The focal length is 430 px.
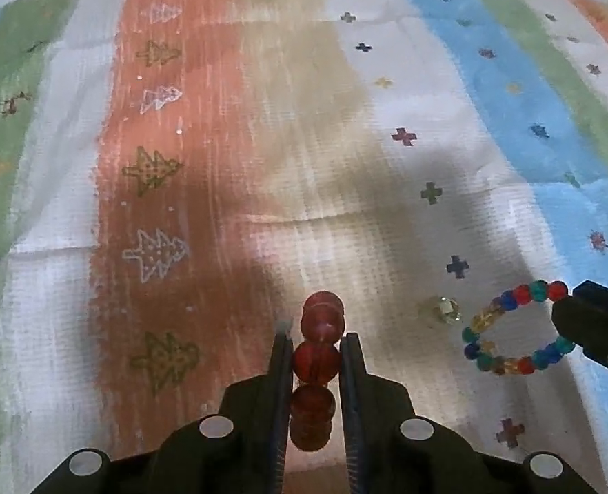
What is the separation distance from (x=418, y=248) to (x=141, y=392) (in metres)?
0.19

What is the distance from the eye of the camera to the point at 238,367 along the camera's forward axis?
0.22m

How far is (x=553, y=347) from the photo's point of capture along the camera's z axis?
0.502ft

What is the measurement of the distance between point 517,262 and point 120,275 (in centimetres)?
26.0

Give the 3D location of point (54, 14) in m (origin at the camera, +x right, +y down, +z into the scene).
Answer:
(-0.282, -0.259, 0.362)

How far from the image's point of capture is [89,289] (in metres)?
0.23

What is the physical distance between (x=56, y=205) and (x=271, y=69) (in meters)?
0.20

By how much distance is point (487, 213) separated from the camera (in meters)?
0.28

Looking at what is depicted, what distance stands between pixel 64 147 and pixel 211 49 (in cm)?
15.3

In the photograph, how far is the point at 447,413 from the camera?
222 mm

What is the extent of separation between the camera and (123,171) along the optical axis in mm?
274

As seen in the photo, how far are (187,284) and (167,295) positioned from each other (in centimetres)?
1.4

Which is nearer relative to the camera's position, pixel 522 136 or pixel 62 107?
pixel 62 107

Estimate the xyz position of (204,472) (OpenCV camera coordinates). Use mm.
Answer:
(-17, 39, 65)

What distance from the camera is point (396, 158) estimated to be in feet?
0.99

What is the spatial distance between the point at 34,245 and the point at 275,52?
0.830ft

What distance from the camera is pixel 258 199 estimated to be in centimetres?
27.7

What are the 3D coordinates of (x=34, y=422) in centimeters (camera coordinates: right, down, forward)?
(-15.5, 10.0, 19.1)

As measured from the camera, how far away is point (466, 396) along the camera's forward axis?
228 mm

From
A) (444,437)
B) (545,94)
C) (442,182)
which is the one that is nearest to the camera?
(444,437)

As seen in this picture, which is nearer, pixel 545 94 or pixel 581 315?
pixel 581 315

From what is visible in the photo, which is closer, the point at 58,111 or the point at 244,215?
the point at 244,215

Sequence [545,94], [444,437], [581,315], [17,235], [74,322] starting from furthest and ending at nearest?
[545,94] → [17,235] → [74,322] → [581,315] → [444,437]
